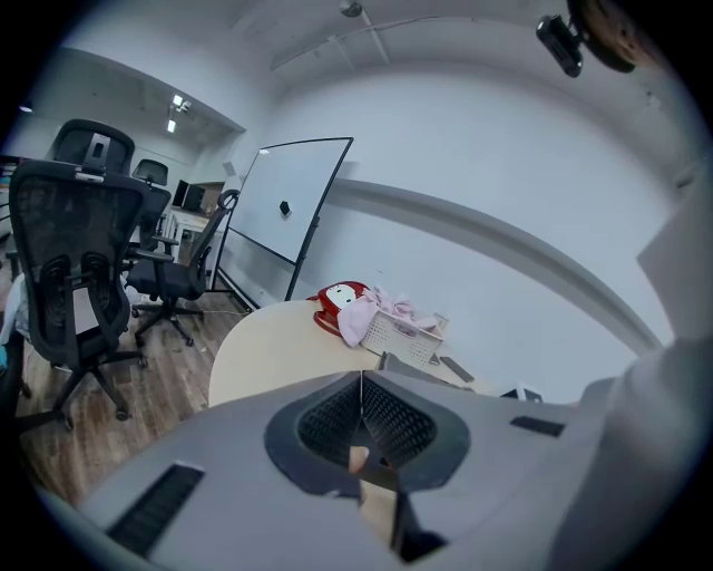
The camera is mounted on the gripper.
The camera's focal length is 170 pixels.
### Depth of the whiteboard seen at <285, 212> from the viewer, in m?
around 1.015 m

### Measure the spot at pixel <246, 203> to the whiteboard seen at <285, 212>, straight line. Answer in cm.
around 66.9 cm

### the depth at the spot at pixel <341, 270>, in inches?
around 45.9 in

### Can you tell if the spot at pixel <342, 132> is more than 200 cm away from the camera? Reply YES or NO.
NO

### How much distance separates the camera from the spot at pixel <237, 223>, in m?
around 1.348 m

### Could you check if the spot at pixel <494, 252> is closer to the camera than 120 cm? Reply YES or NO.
YES

